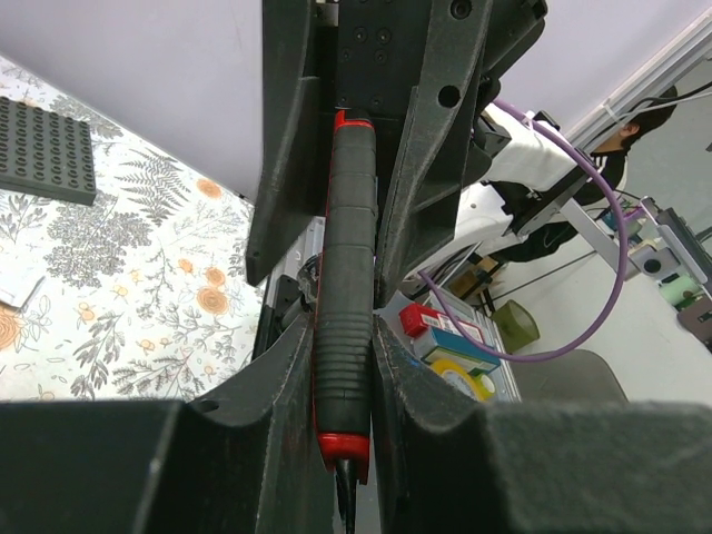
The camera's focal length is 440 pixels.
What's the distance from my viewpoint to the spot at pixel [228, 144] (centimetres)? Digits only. 69.7
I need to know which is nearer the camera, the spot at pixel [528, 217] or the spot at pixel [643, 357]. spot at pixel [528, 217]
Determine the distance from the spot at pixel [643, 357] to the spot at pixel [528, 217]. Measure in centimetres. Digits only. 200.7
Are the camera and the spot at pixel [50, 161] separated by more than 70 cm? no
